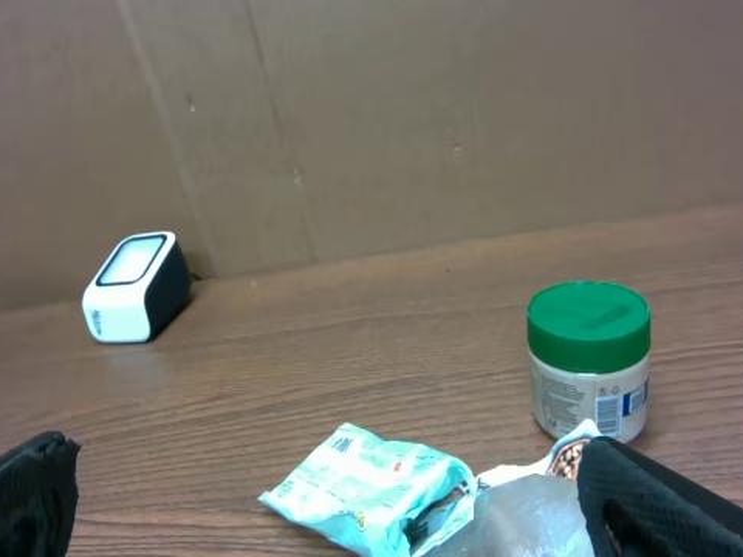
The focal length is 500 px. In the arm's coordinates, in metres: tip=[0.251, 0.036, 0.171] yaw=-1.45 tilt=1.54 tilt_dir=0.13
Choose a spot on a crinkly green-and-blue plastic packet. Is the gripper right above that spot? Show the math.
Crinkly green-and-blue plastic packet: pixel (366, 481)
Going straight down, the gripper lands: below the image
Error right in the image: about -0.022 m
Error up in the image: about 0.134 m
Image right, in the arm's axes = (cos(yaw), sin(yaw)) = (cos(-1.45), sin(-1.45)) = (0.121, -0.993)
Image up, in the arm's axes = (-sin(yaw), cos(yaw)) = (0.993, 0.121)
Move = error right * image right + error up * image up = -0.022 * (0.121, -0.993) + 0.134 * (0.993, 0.121) = (0.130, 0.038) m
New position = tip + move = (0.251, 0.036) + (0.130, 0.038) = (0.381, 0.074) m
Distance to move = sqrt(0.130^2 + 0.038^2) = 0.135 m
Lined up (within 0.02 m)? 0.135 >= 0.02, so no
